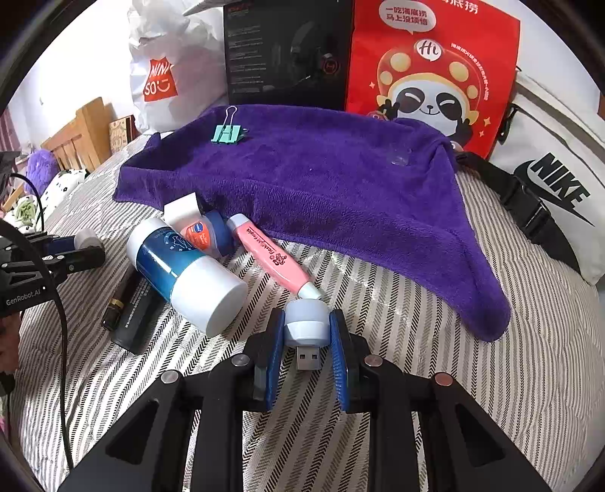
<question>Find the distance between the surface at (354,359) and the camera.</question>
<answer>7.8 centimetres.</answer>
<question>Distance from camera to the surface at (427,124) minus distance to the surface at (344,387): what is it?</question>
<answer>16.4 centimetres.</answer>
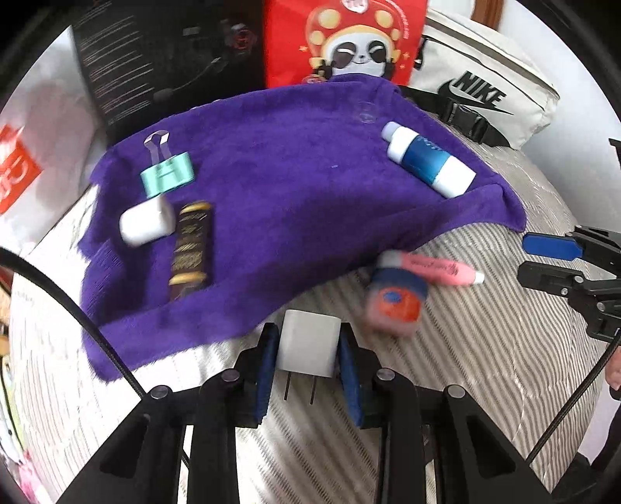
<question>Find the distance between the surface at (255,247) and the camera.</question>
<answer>14.9 centimetres.</answer>
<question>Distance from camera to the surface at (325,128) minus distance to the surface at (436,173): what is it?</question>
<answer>5.5 centimetres.</answer>
